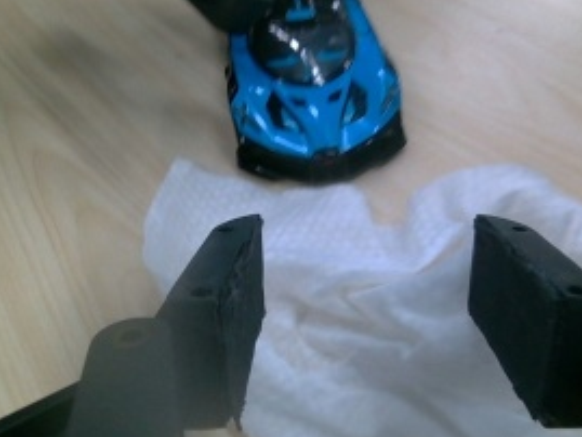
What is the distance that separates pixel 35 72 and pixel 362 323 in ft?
0.695

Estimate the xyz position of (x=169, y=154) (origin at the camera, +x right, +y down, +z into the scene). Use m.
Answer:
(-0.050, -0.027, 0.203)

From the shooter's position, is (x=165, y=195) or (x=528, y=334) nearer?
(x=528, y=334)

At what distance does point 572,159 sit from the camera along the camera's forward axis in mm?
178

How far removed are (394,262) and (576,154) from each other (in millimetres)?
95

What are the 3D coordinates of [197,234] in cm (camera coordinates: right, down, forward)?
(-3.3, 0.6, 17.1)

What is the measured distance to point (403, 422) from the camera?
0.421 feet

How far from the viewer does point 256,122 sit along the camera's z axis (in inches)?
6.90

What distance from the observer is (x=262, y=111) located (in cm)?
17.6

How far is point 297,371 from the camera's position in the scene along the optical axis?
141mm

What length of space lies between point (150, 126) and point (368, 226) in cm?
11.1

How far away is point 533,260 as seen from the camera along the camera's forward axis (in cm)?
7.2

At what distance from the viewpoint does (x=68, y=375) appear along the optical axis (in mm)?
149

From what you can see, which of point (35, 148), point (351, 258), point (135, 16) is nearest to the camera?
point (351, 258)

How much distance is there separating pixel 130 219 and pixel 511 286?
0.145 meters

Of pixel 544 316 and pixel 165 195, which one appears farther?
pixel 165 195

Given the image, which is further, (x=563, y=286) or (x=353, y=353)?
(x=353, y=353)

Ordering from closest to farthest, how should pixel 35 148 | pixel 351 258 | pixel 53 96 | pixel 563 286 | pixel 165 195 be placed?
pixel 563 286
pixel 351 258
pixel 165 195
pixel 35 148
pixel 53 96

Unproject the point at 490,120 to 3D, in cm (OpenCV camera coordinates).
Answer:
(8.6, -4.2, 19.6)

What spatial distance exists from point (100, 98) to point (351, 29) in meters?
0.122

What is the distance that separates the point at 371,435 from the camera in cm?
12.7

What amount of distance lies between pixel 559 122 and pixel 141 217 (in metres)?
0.175

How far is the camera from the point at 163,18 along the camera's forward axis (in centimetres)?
26.9
